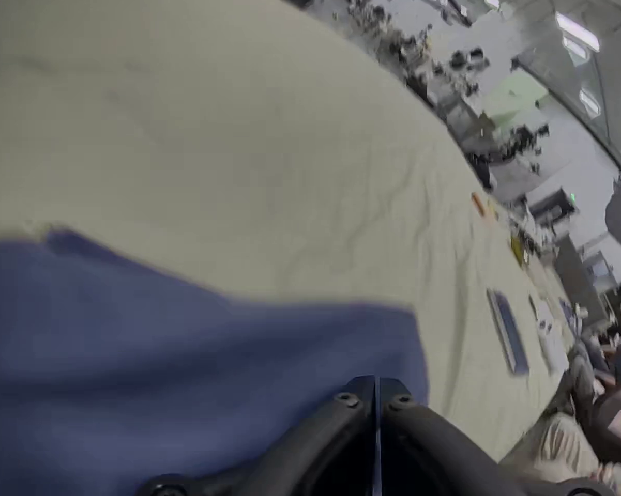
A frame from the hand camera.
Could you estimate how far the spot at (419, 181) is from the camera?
0.484 meters or so.

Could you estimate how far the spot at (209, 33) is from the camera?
0.319 meters or so.

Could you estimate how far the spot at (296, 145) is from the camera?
0.303 meters or so.

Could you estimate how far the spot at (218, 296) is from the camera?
0.164 meters or so.

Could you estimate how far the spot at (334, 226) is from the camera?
0.270 meters or so.

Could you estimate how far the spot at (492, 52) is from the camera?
5.074 meters or so.

